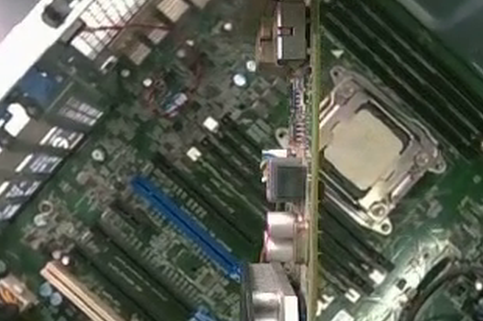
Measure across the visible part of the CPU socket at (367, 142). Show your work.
Actual span ≈ 7.8 cm
Endpoints: (325, 193), (401, 104)
Span in pixels = √((401 − 325)² + (193 − 104)²) = 117 px
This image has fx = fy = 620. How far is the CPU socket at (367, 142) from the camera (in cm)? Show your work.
Distance = focal length × actual span / span in pixels = 620 × 7.8 / 117 = 41.3 cm
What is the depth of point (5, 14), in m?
0.424
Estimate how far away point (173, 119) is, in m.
0.412
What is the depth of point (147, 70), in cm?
40.9
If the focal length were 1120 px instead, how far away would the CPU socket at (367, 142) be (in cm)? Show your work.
Distance = focal length × actual span / span in pixels = 1120 × 7.8 / 117 = 74.7 cm
